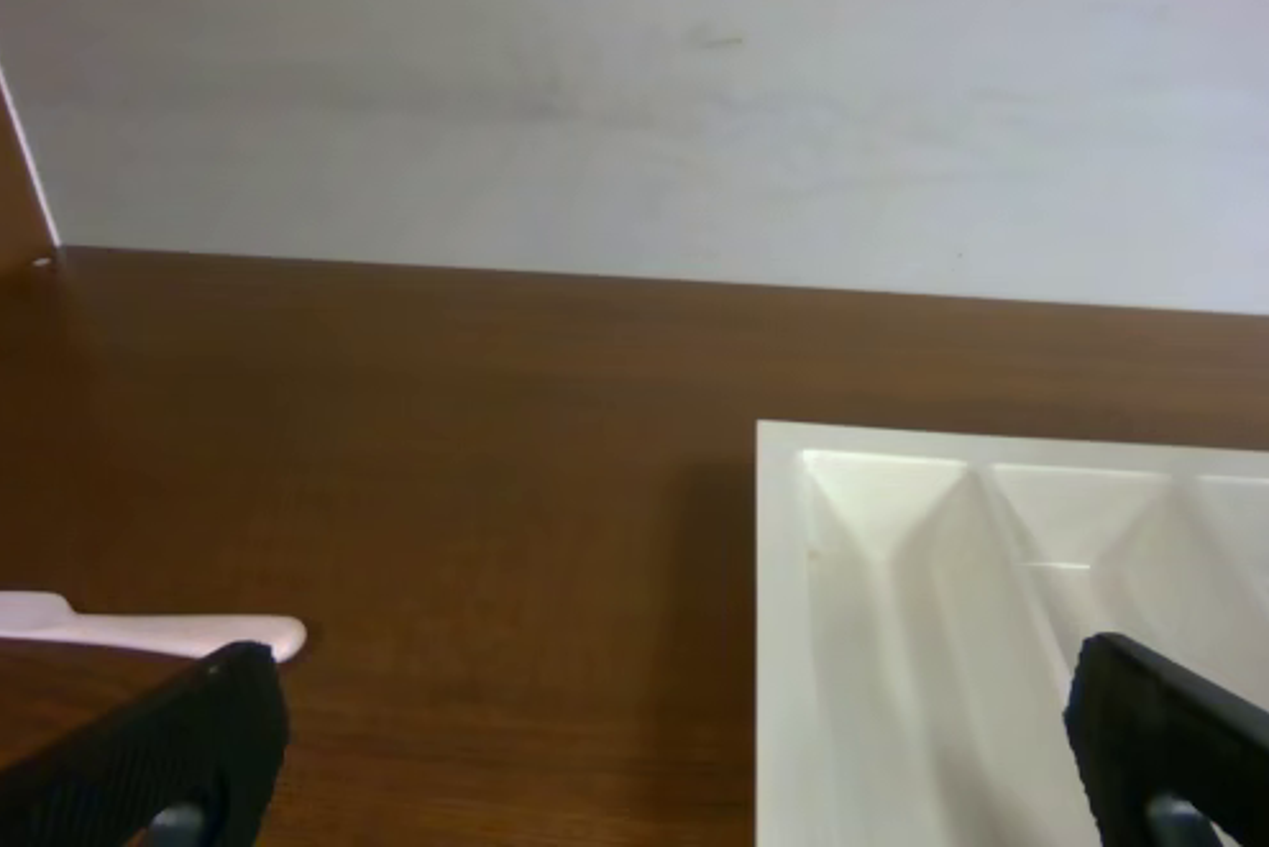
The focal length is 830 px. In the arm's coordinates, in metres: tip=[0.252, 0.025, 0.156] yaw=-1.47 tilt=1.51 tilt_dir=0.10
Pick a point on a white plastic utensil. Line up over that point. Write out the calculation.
White plastic utensil: at (1, 615)
Going straight down, the gripper lands: below the picture
Offset right in the picture: about -0.261 m
Offset up in the picture: about 0.166 m
Picture right, in the arm's axes = (cos(yaw), sin(yaw)) = (cos(-1.47), sin(-1.47)) = (0.101, -0.995)
Picture up, in the arm's axes = (-sin(yaw), cos(yaw)) = (0.995, 0.101)
Move = offset right * picture right + offset up * picture up = -0.261 * (0.101, -0.995) + 0.166 * (0.995, 0.101) = (0.139, 0.276) m
Target = tip + move = (0.252, 0.025) + (0.139, 0.276) = (0.391, 0.301) m
Distance to move = sqrt(0.139^2 + 0.276^2) = 0.309 m
Already lined up (within 0.02 m)? 0.309 >= 0.02, so no
